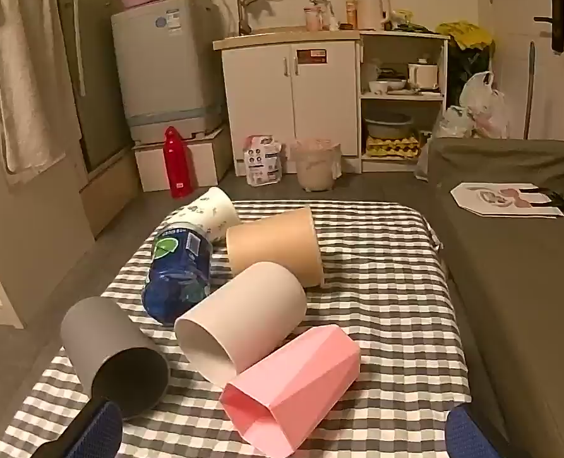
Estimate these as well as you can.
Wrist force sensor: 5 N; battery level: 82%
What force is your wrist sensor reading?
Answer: My wrist force sensor reads 5 N.
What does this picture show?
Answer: It shows a room with containers in different colours lying on a checked tablecloth, and cabinets and shelves in the background.
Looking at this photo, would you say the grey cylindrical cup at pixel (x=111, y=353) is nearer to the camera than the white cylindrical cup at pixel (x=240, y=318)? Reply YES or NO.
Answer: YES.
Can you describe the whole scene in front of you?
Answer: I see a table covered with a black-and-white checked cloth, with several cup-like containers and a blue bottle lying on it. Behind it are a white cabinet, open shelves and a red bottle-shaped object near the floor. A dark sofa-like seat runs along the right side.
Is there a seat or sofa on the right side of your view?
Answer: Yes, there is a dark sofa-like seat on the right.
